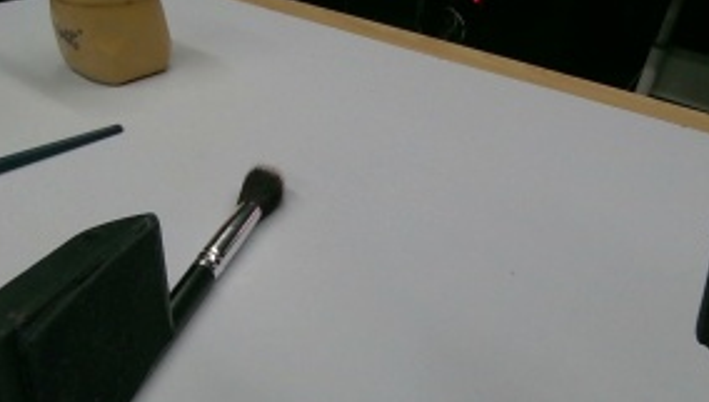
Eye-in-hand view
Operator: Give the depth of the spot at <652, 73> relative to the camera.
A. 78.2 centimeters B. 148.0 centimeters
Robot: B. 148.0 centimeters
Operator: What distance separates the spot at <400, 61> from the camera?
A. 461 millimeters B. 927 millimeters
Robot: A. 461 millimeters
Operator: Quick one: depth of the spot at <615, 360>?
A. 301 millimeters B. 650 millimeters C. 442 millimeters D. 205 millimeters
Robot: D. 205 millimeters
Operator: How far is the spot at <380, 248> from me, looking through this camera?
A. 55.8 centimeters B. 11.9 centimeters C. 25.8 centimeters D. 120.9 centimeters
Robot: C. 25.8 centimeters
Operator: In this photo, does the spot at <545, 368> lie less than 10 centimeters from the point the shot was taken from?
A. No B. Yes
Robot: A. No
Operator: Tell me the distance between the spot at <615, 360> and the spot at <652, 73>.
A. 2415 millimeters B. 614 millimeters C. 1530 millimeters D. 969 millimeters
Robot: C. 1530 millimeters
